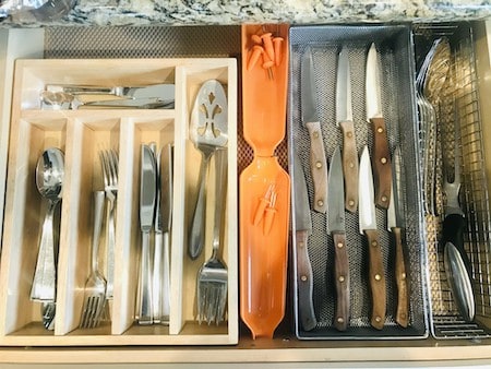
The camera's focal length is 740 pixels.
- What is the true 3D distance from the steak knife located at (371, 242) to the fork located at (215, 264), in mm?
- 191 mm
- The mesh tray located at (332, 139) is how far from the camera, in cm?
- 93.0 cm
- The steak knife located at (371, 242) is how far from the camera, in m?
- 0.892 m
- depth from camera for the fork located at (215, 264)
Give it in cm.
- 87.7 cm
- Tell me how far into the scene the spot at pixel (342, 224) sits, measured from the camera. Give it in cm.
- 89.9 cm
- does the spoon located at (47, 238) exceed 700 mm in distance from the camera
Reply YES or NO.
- YES
